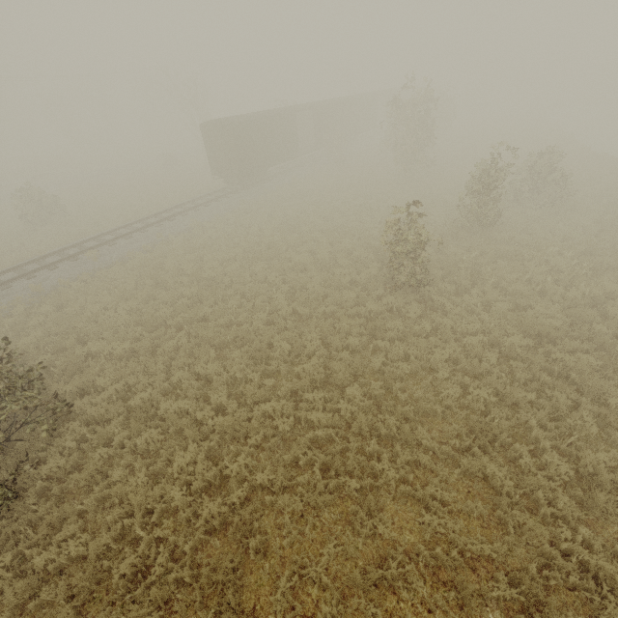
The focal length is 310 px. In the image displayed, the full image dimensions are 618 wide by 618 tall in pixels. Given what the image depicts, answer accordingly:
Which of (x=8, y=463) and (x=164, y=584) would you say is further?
(x=8, y=463)

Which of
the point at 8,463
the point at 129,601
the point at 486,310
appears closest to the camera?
the point at 129,601

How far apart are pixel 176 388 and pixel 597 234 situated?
20.1 metres

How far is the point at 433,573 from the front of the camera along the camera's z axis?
5.52m

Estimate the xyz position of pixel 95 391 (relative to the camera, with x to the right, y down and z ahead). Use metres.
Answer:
(-6.74, 2.60, 9.74)

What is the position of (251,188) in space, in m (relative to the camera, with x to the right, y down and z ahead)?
(-4.73, -9.89, 25.42)

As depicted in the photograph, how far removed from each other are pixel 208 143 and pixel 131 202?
26.5 ft

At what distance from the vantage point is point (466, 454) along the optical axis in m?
6.85

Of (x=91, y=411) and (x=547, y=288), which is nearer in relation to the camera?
(x=91, y=411)

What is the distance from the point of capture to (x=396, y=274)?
1176 centimetres

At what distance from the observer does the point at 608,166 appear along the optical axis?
22.8m

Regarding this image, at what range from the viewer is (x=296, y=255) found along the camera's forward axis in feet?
50.4

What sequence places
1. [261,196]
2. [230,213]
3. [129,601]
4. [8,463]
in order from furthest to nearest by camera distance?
[261,196] > [230,213] > [8,463] > [129,601]

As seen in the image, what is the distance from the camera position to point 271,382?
891 centimetres

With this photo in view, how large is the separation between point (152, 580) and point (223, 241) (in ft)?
49.2

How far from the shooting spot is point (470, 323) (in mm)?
10297

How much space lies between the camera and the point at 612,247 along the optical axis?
1351 centimetres

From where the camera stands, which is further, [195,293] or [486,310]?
[195,293]

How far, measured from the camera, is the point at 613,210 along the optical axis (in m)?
16.6

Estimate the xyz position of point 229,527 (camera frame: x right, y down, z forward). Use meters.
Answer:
(-1.64, 4.51, 6.37)
